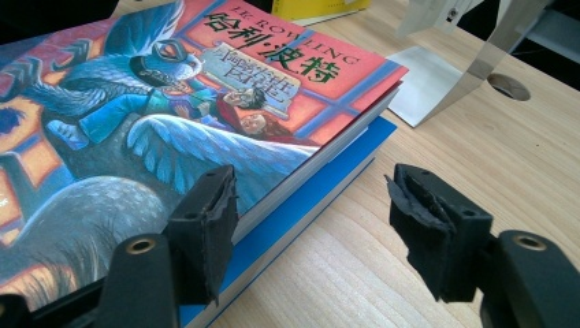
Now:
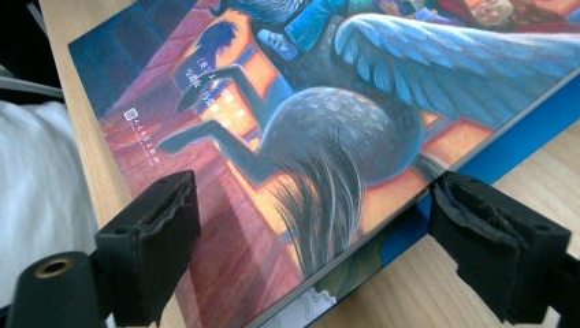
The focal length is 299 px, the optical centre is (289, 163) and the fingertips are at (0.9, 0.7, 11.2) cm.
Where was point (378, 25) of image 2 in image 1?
[169, 124]
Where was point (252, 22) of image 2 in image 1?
[44, 112]
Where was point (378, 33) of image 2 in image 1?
[168, 131]
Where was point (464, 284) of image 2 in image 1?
out of view
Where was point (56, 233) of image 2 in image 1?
out of view
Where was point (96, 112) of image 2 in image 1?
out of view
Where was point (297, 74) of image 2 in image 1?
[83, 163]
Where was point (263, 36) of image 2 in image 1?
[53, 126]
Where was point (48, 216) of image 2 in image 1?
out of view
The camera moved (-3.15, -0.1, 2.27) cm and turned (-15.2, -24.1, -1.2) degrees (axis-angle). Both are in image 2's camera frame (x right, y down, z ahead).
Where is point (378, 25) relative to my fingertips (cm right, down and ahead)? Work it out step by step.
Same point in image 1: (169, 124)
Lens distortion: small
Without the rotation = (169, 124) rotated by (15.2, 24.1, 1.2) degrees = (299, 42)
Disparity in x = 299 - 378 = -79 px
Pixels from centre = 299 - 289 = 10 px
Depth = (focal length * move right - pixels from centre * move ahead) / disparity = (299 * (-3.15) - 10 * 2.27) / (-79) = (-941.85 - 22.7) / (-79) = -964.55 / (-79) = 12.2 cm
Right of the camera = (x - centre x) * depth / focal length = (378 - 289) * 12.2 / 299 = 3.6 cm
Down from the camera = (y - centre y) * depth / focal length = (25 - 163) * 12.2 / 299 = -5.6 cm
From the fingertips = (right, down, depth) - fingertips = (3.6, -5.6, 12.2) - (0.9, 0.7, 11.2) = (2.7, -6.3, 1.0) cm
Is that point where the fingertips would close? no
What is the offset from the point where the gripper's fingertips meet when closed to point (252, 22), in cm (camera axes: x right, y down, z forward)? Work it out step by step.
Same point in image 1: (44, 112)
Lens distortion: small
Without the rotation = (44, 112) rotated by (15.2, 24.1, 1.2) degrees = (200, 41)
Disparity in x = 200 - 252 = -52 px
Pixels from centre = 200 - 289 = -89 px
Depth = (focal length * move right - pixels from centre * move ahead) / disparity = (299 * (-3.15) - (-89) * 2.27) / (-52) = (-941.85 - (-202.03)) / (-52) = -739.82 / (-52) = 14.2 cm
Right of the camera = (x - centre x) * depth / focal length = (252 - 289) * 14.2 / 299 = -1.8 cm
Down from the camera = (y - centre y) * depth / focal length = (22 - 163) * 14.2 / 299 = -6.7 cm
From the fingertips = (right, down, depth) - fingertips = (-1.8, -6.7, 14.2) - (0.9, 0.7, 11.2) = (-2.7, -7.4, 3.0) cm
Is that point where the fingertips would close? no
